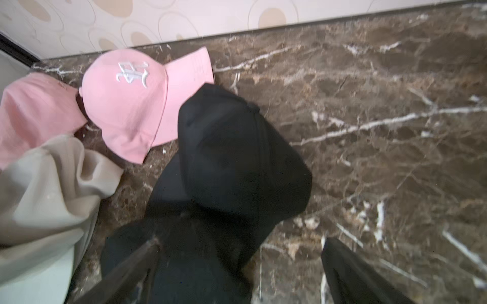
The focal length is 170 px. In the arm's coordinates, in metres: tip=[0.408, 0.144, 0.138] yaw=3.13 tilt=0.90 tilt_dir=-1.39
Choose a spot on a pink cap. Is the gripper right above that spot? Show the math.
Pink cap: pixel (134, 92)
Spot straight below the gripper: (266, 239)
Offset right in the picture ≈ -0.179 m
Offset up in the picture ≈ 0.183 m
Picture right, in the arm's axes = (cos(yaw), sin(yaw)) = (cos(3.13), sin(3.13)) = (-1.000, 0.012)
Picture up, in the arm's axes = (-sin(yaw), cos(yaw)) = (-0.012, -1.000)
Move = offset right · picture right + offset up · picture up = -0.179 · (-1.000, 0.012) + 0.183 · (-0.012, -1.000) = (0.177, -0.185) m
Goal = tip + move = (0.408, 0.144) + (0.177, -0.185) = (0.585, -0.041) m
Distance to move = √(0.177² + (-0.185)²) = 0.256 m
Lined up (within 0.02 m)? 0.256 ≥ 0.02, so no
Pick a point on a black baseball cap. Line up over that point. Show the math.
Black baseball cap: pixel (236, 172)
Spot straight below the gripper: (266, 239)
Offset right in the picture ≈ -0.018 m
Offset up in the picture ≈ 0.055 m
Picture right, in the arm's axes = (cos(yaw), sin(yaw)) = (cos(3.13), sin(3.13)) = (-1.000, 0.012)
Picture up, in the arm's axes = (-sin(yaw), cos(yaw)) = (-0.012, -1.000)
Move = offset right · picture right + offset up · picture up = -0.018 · (-1.000, 0.012) + 0.055 · (-0.012, -1.000) = (0.017, -0.055) m
Goal = tip + move = (0.408, 0.144) + (0.017, -0.055) = (0.425, 0.089) m
Distance to move = √(0.017² + (-0.055)²) = 0.058 m
Lined up already (within 0.02 m)? 0.058 ≥ 0.02, so no
